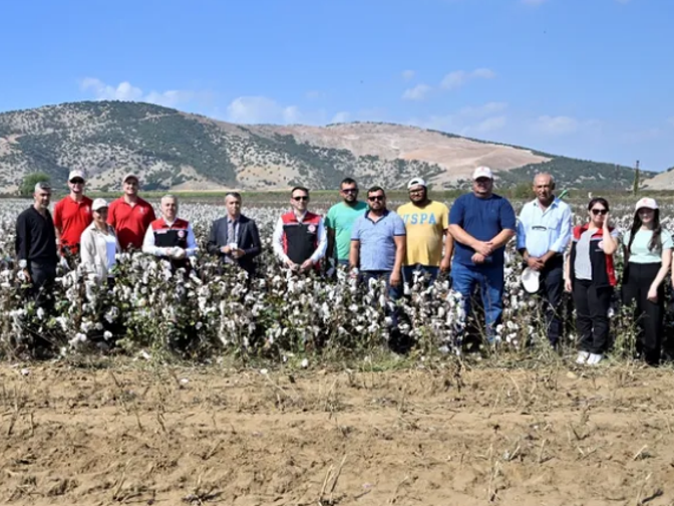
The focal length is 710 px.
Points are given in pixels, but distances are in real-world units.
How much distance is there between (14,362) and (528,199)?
38142mm

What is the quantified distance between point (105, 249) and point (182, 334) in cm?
125

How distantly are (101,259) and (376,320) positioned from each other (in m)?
2.95

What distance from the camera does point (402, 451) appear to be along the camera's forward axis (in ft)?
15.7

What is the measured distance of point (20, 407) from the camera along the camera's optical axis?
5777 mm

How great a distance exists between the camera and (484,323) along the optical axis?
729 cm

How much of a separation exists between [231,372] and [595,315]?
3567 mm

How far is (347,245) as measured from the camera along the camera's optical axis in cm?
780

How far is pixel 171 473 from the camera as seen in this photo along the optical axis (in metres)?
4.56

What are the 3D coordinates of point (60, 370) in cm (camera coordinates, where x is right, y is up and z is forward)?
(-257, -110, 672)

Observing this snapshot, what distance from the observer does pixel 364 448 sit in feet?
16.0

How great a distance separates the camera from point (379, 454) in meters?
4.76

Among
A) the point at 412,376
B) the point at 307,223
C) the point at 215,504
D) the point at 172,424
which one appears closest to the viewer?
the point at 215,504

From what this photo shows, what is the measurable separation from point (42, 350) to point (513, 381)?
483 centimetres

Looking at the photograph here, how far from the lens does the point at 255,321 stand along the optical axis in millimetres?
7016

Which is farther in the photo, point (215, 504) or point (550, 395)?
point (550, 395)

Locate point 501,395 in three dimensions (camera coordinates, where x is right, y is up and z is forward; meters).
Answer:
(1.39, -1.19, 5.88)

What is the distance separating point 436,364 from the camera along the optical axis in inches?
261

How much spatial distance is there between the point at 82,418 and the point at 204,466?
4.79ft

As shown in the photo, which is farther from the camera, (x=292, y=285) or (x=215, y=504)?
(x=292, y=285)

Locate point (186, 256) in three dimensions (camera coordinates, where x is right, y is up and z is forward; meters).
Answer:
(-1.58, -0.04, 7.52)

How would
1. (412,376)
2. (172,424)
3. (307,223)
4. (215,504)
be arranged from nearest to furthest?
(215,504)
(172,424)
(412,376)
(307,223)

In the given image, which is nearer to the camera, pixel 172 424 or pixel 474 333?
pixel 172 424
